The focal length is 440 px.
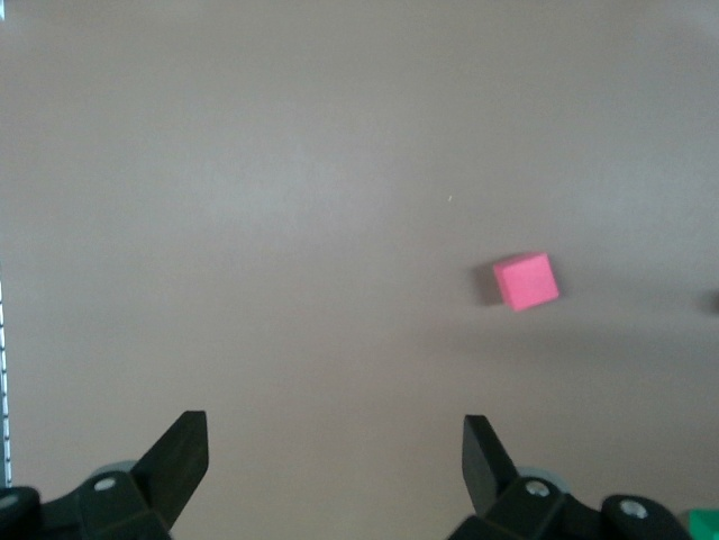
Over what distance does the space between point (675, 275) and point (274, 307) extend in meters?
0.576

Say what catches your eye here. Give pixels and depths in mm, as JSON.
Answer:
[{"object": "red cube", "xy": [526, 281], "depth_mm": 566}]

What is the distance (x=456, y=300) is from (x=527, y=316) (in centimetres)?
10.4

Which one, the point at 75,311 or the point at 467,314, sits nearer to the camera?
the point at 467,314

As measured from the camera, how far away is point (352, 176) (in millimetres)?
632

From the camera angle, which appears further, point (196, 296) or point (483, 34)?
point (196, 296)

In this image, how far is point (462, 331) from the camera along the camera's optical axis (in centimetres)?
64.1

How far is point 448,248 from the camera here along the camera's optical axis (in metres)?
0.629

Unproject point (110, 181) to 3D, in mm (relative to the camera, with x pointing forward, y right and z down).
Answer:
(672, -392, -145)

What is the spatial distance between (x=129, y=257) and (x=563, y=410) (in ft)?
2.303

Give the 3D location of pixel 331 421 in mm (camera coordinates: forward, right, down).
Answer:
(676, -48, 227)

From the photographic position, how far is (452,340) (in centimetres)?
64.3

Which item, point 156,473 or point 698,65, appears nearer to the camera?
point 156,473

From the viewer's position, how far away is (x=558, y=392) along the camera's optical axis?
2.085ft

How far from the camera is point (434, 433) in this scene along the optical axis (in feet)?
2.171

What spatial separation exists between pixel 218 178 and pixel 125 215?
0.164 metres

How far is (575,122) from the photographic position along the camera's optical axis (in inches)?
23.34

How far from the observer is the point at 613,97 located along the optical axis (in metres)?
0.584
